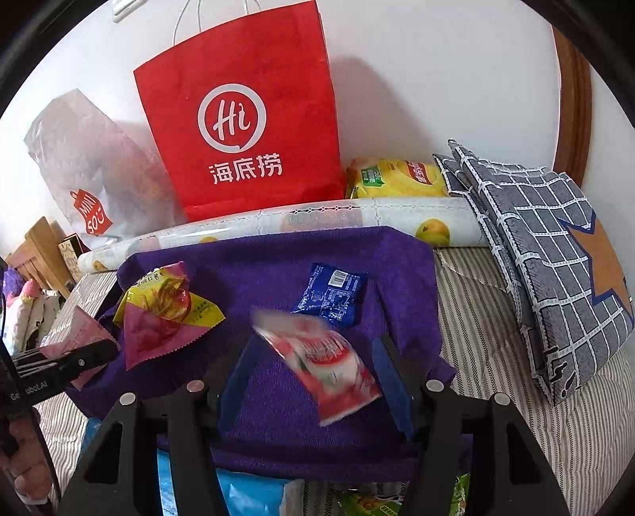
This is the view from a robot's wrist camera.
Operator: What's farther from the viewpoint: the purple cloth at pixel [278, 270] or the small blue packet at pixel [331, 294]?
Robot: The purple cloth is deeper.
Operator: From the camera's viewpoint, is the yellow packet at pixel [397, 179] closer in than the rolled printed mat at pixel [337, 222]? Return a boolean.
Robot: false
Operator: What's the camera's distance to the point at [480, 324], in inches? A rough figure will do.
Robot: The depth is 7 in.
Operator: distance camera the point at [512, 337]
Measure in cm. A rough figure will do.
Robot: Close to 16 cm.
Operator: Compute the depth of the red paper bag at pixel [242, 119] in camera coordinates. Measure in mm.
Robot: 215 mm, roughly.
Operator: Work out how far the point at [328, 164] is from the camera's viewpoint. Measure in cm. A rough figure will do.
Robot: Approximately 25 cm.
